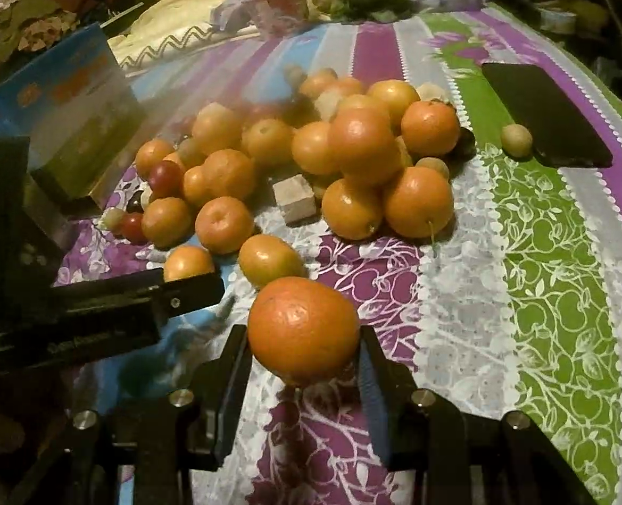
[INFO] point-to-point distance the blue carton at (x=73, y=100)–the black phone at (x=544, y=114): 45.9 centimetres
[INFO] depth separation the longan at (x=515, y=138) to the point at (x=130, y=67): 49.6 centimetres
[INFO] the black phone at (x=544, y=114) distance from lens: 20.6 centimetres
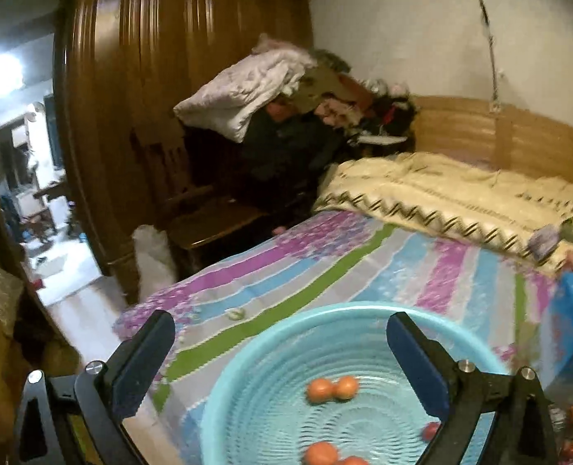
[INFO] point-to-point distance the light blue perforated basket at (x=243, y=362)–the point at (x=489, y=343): 43.9 centimetres
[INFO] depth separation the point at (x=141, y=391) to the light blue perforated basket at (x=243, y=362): 18.5 centimetres
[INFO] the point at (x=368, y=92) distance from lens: 144.7 centimetres
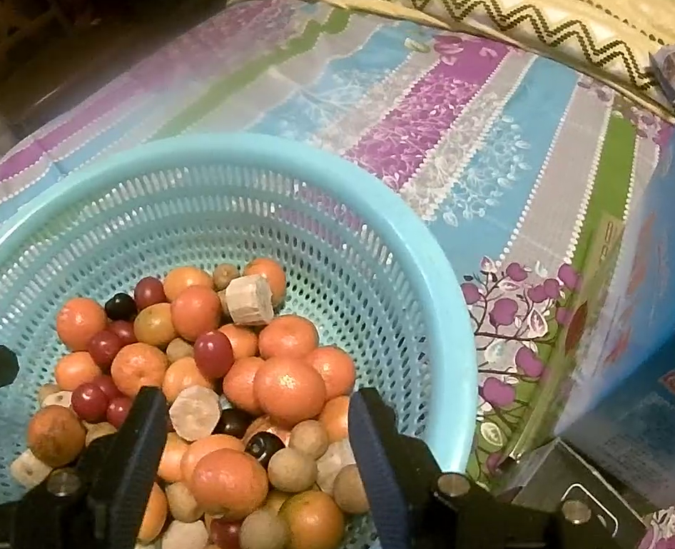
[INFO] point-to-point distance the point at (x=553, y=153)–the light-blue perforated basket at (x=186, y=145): 37.2 centimetres
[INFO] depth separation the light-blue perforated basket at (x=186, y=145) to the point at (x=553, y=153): 12.9 centimetres
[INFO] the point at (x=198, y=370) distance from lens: 27.2 centimetres
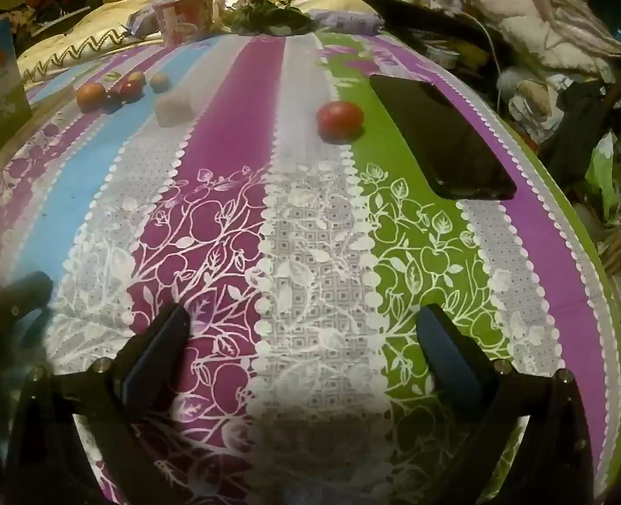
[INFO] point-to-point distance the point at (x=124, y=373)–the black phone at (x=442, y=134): 22.7 centimetres
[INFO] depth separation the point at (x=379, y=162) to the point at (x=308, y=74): 7.4 centimetres
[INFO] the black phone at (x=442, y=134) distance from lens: 17.2 centimetres
